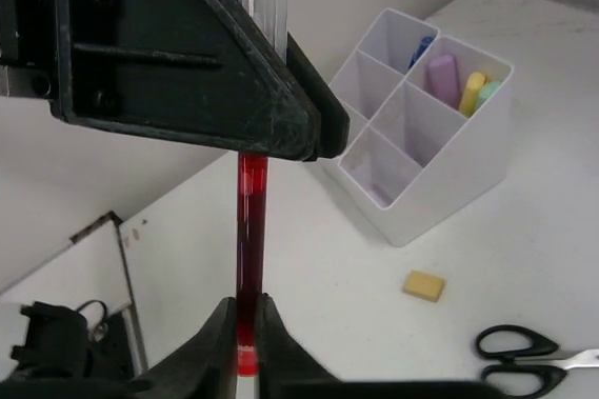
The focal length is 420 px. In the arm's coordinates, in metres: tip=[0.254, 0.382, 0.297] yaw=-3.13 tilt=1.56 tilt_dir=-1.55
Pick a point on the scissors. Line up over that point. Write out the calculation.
Scissors: pixel (541, 360)
Spot straight below the gripper: (249, 307)
Gap right in the image: about 0.137 m
Gap up in the image: about 0.063 m (as if seen from straight overhead; perspective puts the point's pixel below the landing spot)
Image right, in the arm's axes = (cos(yaw), sin(yaw)) = (cos(-3.13), sin(-3.13)) = (-1.000, -0.012)
Image up, in the arm's axes = (-sin(yaw), cos(yaw)) = (0.012, -1.000)
Move = gap right * image right + gap up * image up = 0.137 * (-1.000, -0.012) + 0.063 * (0.012, -1.000) = (-0.136, -0.065) m
New position = tip + move = (0.254, 0.382) + (-0.136, -0.065) = (0.118, 0.317) m
Length of the move = sqrt((-0.136)^2 + (-0.065)^2) = 0.151 m
Lined up before the move (within 0.02 m)? 0.151 >= 0.02, so no
